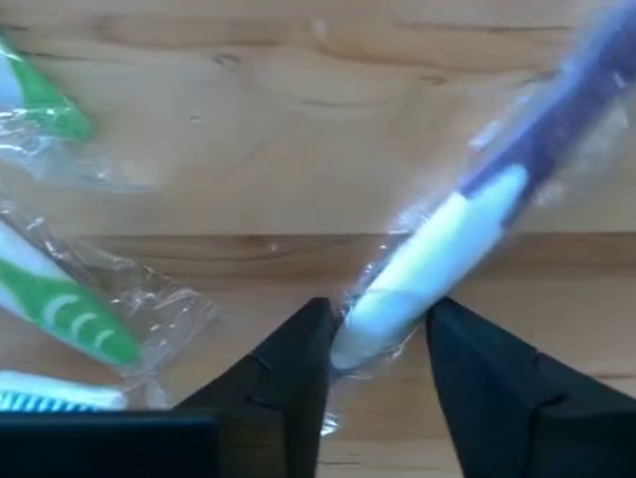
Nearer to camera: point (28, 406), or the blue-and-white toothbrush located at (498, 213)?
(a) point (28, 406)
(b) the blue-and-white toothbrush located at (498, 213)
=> (b) the blue-and-white toothbrush located at (498, 213)
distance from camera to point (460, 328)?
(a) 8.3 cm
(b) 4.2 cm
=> (a) 8.3 cm
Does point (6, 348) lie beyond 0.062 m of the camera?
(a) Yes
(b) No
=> (a) Yes
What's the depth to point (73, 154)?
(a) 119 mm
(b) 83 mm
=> (b) 83 mm
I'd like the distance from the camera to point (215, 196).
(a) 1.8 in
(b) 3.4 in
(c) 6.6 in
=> (b) 3.4 in
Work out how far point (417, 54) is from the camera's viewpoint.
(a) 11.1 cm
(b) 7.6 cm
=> (b) 7.6 cm
